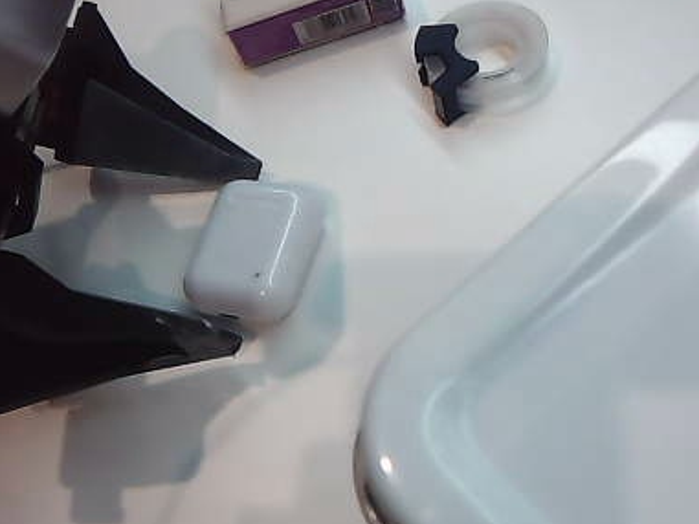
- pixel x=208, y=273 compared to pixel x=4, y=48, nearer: pixel x=4, y=48
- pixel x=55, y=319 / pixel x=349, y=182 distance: 13 centimeters
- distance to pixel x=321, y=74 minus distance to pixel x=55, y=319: 12 centimeters
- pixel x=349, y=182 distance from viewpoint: 32 centimeters
